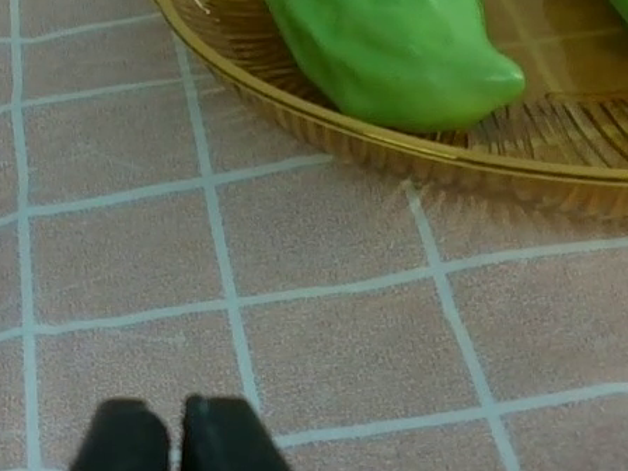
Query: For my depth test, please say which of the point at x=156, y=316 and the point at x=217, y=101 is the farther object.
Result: The point at x=217, y=101
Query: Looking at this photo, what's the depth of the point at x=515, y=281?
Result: About 295 mm
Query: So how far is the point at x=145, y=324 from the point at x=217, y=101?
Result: About 79 mm
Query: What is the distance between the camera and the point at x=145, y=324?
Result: About 287 mm
